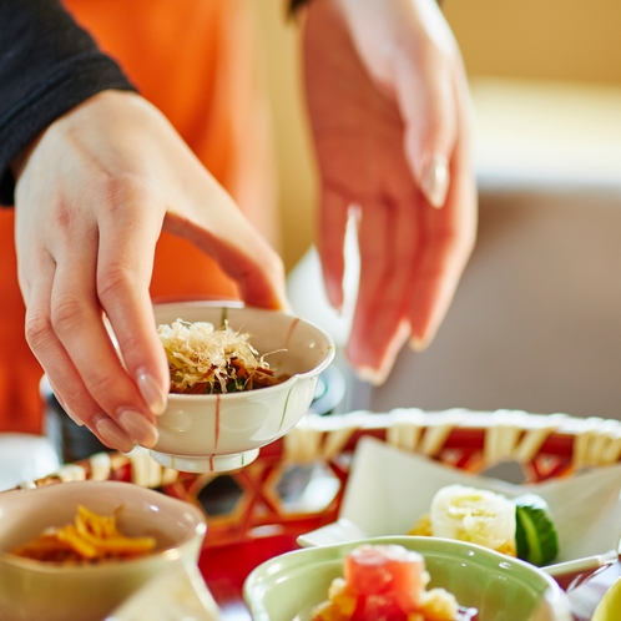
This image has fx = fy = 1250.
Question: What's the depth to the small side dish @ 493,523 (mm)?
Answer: 578 mm

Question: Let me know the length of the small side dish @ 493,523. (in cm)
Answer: 6.1 cm

